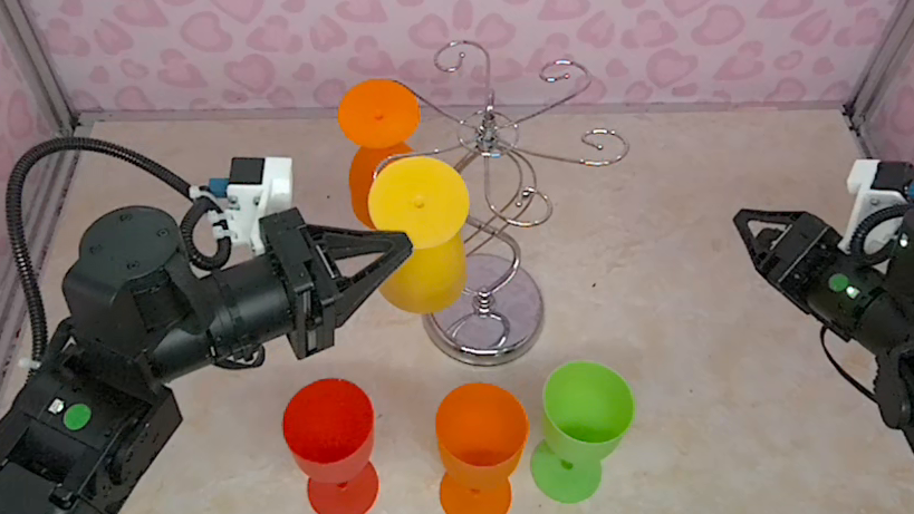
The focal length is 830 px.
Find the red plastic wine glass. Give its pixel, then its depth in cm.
(330, 425), 78.8 cm
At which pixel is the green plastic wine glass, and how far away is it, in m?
(587, 408), 0.824 m
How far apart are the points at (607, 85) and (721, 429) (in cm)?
52.9
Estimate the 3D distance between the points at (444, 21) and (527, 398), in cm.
57.2
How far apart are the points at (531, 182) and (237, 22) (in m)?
0.523
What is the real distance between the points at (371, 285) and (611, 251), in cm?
57.0
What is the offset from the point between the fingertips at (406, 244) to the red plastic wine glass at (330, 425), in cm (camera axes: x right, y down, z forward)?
-7.5, 18.3, 17.8
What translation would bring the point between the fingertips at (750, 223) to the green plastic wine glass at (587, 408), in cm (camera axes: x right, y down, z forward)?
-14.7, 18.4, 3.4
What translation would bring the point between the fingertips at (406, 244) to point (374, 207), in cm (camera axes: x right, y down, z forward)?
-2.4, -2.7, 1.3
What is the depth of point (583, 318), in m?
1.012
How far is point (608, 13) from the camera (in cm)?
114.1
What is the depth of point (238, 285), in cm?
54.8
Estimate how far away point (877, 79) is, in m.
1.198
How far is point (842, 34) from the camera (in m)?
1.168
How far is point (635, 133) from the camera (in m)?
1.234
